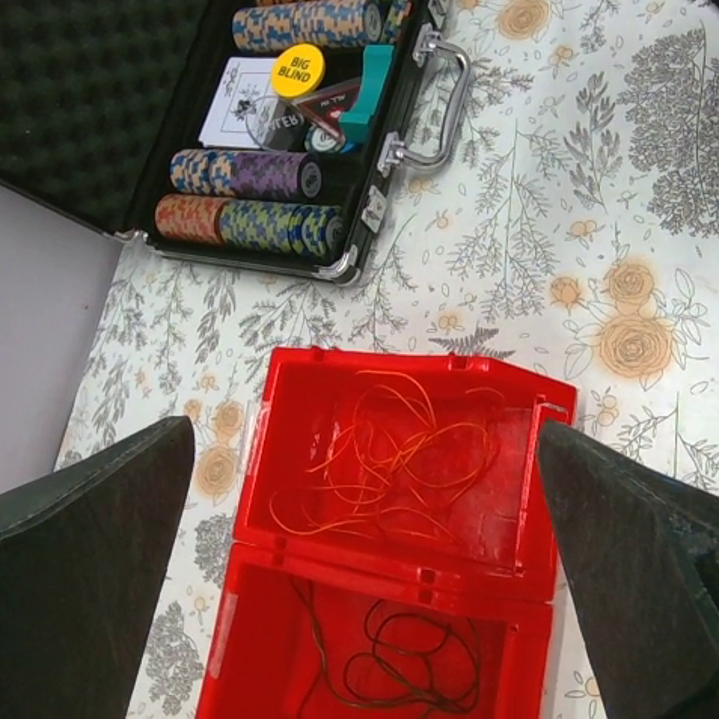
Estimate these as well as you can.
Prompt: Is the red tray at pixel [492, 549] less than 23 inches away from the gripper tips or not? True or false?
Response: True

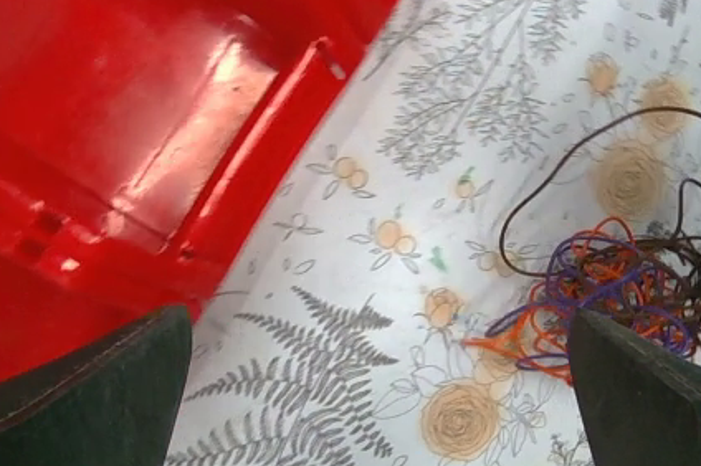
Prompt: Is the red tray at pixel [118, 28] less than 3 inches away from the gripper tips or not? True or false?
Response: False

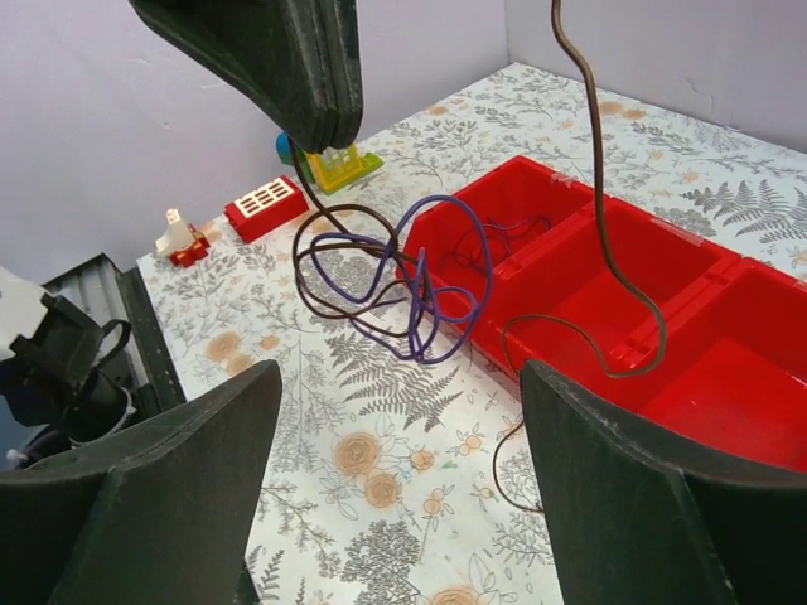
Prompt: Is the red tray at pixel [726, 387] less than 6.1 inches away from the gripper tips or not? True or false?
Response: False

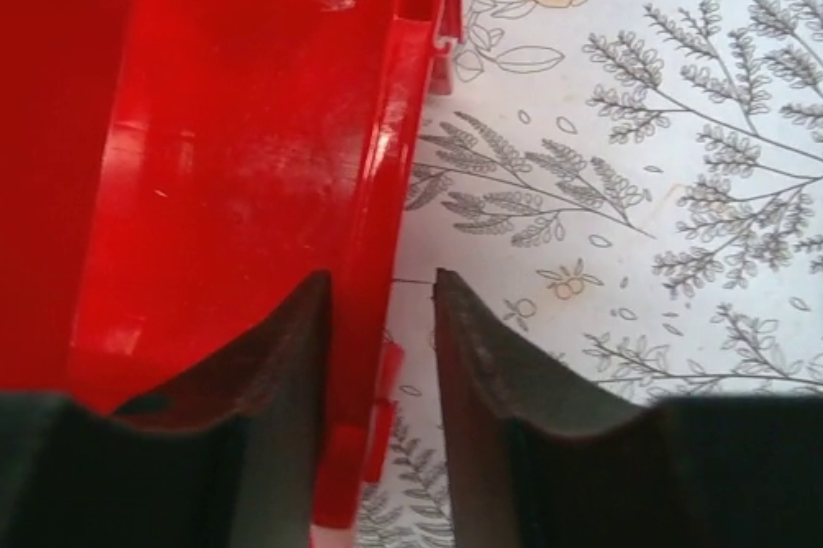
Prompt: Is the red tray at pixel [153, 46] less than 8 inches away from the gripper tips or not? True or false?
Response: True

